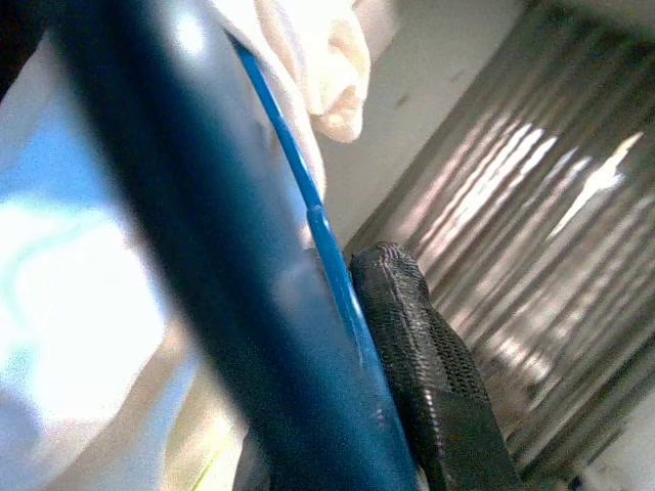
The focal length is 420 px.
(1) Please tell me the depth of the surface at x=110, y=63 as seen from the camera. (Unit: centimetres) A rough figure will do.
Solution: 5cm
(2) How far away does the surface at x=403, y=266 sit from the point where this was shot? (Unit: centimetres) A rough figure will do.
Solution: 9cm
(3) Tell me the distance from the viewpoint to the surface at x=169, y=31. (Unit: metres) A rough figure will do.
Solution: 0.07m
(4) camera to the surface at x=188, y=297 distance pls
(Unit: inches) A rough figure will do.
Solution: 2in
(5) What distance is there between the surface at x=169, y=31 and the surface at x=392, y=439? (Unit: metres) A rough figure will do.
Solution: 0.08m
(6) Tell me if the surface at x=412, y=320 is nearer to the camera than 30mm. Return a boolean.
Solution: false
